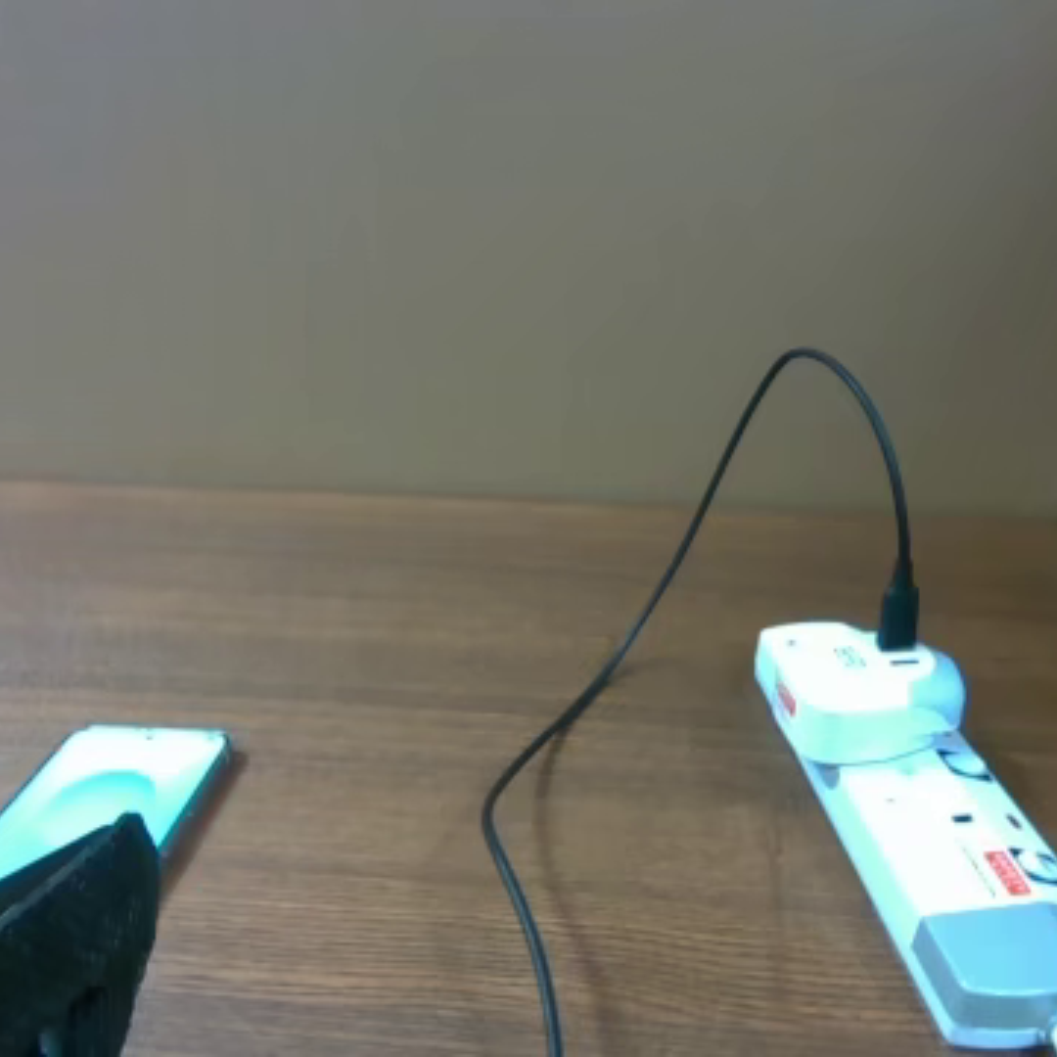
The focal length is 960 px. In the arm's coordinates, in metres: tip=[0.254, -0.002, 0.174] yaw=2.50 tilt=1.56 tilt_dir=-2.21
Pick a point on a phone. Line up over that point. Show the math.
Phone: pixel (118, 767)
Going straight down, the gripper lands: below the image
Offset right in the image ~ -0.190 m
Offset up in the image ~ 0.225 m
Image right, in the arm's axes = (cos(yaw), sin(yaw)) = (cos(2.50), sin(2.50)) = (-0.801, 0.598)
Image up, in the arm's axes = (-sin(yaw), cos(yaw)) = (-0.598, -0.801)
Move = offset right * image right + offset up * image up = -0.190 * (-0.801, 0.598) + 0.225 * (-0.598, -0.801) = (0.018, -0.294) m
New position = tip + move = (0.254, -0.002) + (0.018, -0.294) = (0.272, -0.296) m
Length of the move = sqrt(0.018**2 + (-0.294)**2) = 0.295 m
Already lined up (within 0.02 m)? 0.295 >= 0.02, so no
